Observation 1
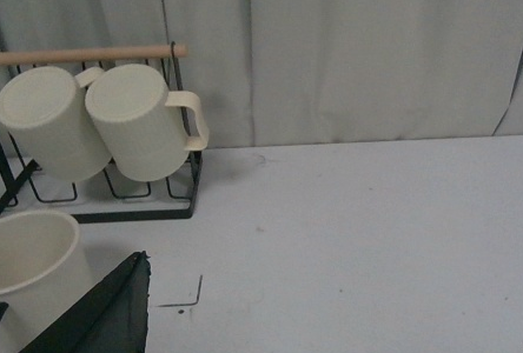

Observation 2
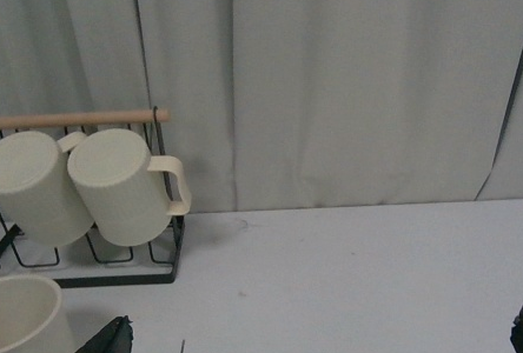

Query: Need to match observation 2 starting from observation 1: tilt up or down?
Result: Up
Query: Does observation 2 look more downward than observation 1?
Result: No
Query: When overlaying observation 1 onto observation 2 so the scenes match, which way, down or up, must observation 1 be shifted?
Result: Down
